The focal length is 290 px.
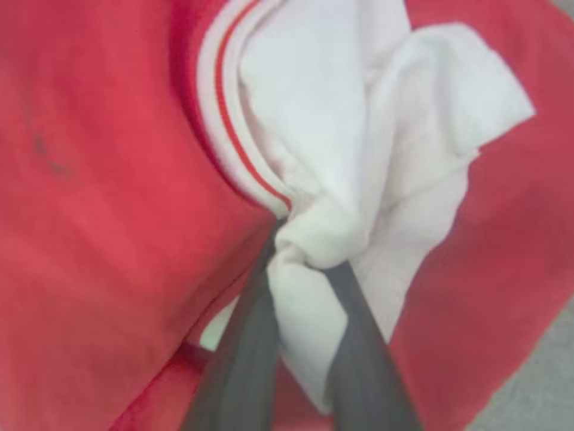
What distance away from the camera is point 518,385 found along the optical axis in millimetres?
121

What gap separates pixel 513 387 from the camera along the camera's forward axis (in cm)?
12.1

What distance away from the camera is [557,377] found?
0.117 metres

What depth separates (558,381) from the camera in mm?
118
